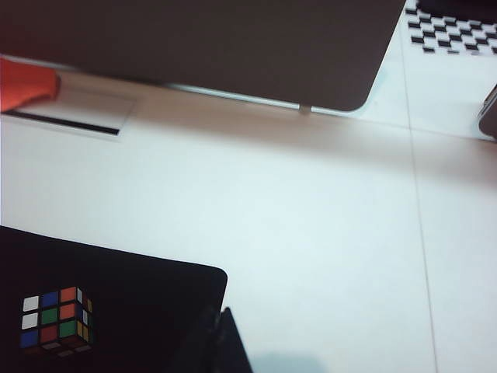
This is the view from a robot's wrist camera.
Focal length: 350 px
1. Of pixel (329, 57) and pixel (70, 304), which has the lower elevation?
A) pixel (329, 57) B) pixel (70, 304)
B)
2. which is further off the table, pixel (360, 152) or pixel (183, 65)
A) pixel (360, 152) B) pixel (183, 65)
B)
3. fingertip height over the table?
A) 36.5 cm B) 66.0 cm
A)
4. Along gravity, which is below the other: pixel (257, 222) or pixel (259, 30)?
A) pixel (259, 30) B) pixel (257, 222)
B)
